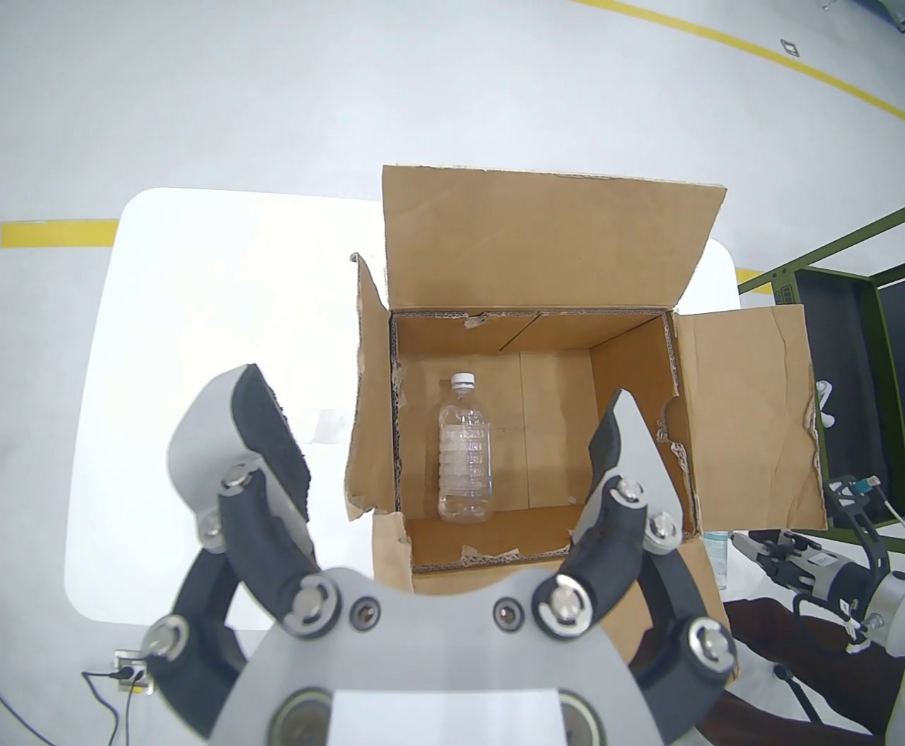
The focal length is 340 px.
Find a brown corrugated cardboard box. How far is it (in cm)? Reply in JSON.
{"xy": [548, 286], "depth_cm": 32.4}
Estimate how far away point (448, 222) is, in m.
0.275
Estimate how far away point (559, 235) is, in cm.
29.2
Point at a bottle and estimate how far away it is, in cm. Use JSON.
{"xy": [466, 488], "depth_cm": 40.4}
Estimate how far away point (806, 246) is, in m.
1.407
